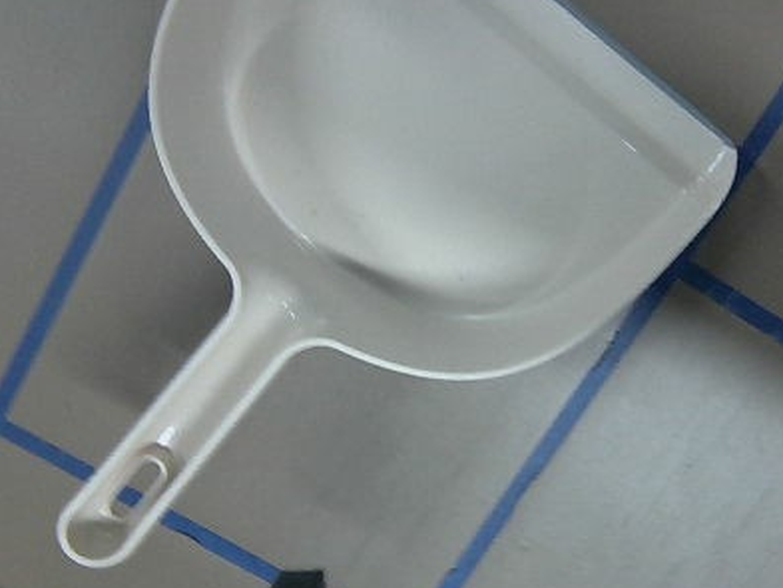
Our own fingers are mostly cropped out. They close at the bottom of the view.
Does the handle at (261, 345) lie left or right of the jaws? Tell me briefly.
The answer is left.

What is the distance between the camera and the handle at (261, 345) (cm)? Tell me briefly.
It's roughly 38.6 cm from the lens.

